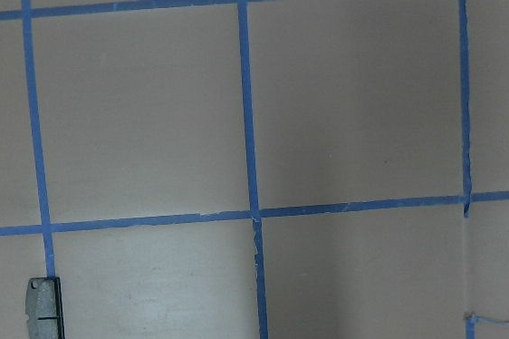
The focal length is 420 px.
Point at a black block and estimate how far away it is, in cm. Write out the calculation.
Location: (45, 314)
Endpoints: (27, 317), (63, 314)
Apparent size = sqrt((63 - 27)^2 + (317 - 314)^2) = 36 px
True size ≈ 4.1 cm
Depth = focal length * true size / apparent size = 420 * 4.1 / 36 = 47.8 cm
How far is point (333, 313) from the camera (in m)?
0.49
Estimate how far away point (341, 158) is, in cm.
47.5
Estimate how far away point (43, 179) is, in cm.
47.6
